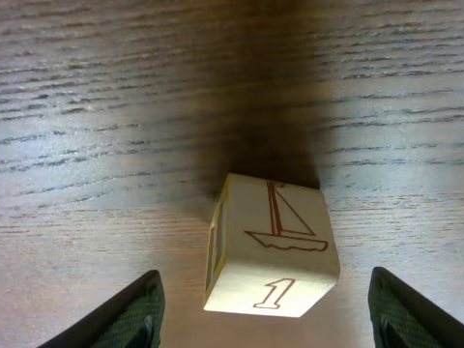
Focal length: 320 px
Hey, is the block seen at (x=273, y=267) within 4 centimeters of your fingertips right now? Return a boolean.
true
